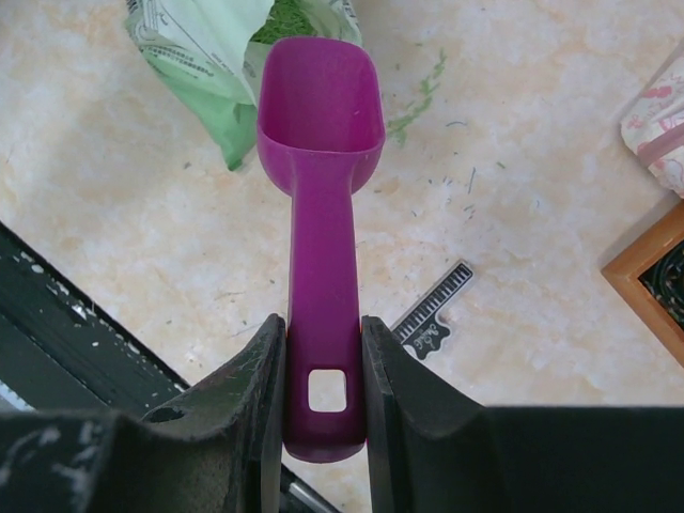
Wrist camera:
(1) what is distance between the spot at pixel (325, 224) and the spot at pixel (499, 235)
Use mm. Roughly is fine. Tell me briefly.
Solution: Somewhere around 320 millimeters.
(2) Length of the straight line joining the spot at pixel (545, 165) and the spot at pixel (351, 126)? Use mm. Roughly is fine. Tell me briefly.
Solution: It's about 291 millimeters.
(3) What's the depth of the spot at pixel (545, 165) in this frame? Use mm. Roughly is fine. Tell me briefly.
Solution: 434 millimeters.
